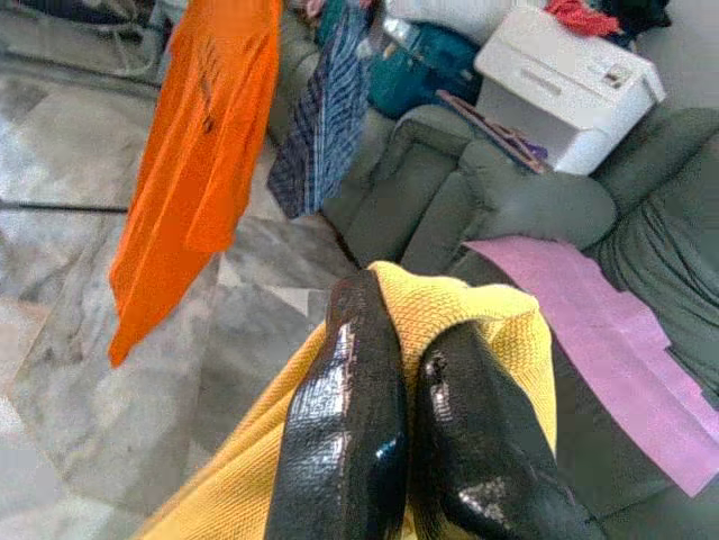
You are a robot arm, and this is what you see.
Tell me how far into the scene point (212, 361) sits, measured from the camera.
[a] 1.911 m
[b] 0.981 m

[b] 0.981 m

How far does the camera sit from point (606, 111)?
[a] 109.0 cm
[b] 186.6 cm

[a] 109.0 cm

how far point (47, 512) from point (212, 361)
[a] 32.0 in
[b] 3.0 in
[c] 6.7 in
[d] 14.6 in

[d] 14.6 in

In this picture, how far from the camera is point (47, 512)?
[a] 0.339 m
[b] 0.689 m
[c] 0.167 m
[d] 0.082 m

[b] 0.689 m

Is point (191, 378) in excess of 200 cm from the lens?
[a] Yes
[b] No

[b] No

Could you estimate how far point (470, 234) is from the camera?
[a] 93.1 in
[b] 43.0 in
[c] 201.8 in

[b] 43.0 in

